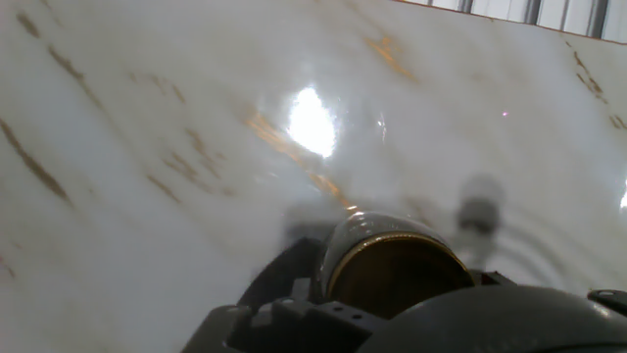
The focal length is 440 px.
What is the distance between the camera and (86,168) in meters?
0.29

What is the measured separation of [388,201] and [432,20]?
0.405 feet

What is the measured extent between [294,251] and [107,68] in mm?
172

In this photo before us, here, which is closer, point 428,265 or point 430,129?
point 428,265

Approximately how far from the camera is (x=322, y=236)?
0.968 ft

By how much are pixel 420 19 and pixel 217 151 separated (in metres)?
0.16

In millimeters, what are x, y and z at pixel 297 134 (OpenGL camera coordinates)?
(-15, 29, -294)

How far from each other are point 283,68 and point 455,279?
6.72 inches

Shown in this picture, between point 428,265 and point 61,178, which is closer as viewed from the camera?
point 428,265

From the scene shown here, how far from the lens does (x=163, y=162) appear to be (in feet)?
0.96

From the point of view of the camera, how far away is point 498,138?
0.30 metres

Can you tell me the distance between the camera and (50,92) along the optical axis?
29.1cm

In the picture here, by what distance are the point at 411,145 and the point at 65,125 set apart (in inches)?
9.00

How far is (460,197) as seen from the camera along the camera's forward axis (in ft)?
0.97

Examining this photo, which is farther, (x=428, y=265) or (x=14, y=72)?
(x=14, y=72)

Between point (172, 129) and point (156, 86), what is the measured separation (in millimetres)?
30

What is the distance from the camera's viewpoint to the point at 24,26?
11.44 inches

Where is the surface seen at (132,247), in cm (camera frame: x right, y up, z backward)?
(-12.3, -4.6, -29.3)

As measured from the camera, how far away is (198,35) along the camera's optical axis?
0.958 feet

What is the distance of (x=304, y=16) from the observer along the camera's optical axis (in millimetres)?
293

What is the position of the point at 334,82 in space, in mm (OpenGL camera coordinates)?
(10, 63, -294)
